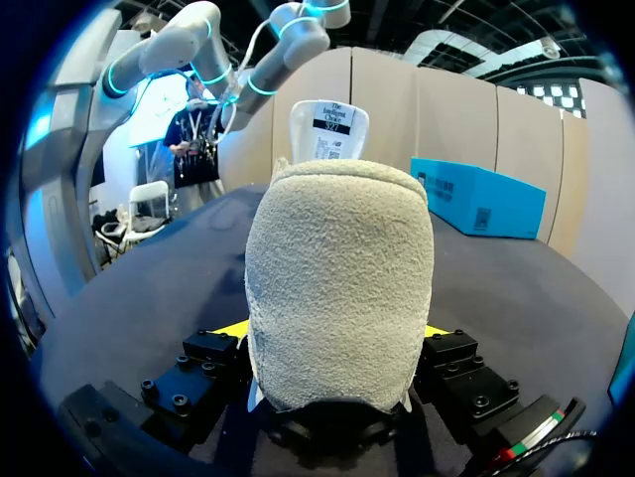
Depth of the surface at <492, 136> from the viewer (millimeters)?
1304mm
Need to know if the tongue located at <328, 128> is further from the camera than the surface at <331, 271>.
yes
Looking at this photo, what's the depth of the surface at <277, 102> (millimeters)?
1559mm
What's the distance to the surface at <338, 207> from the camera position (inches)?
2.4in
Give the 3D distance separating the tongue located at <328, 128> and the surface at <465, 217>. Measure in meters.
0.345m
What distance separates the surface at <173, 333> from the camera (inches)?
4.9in
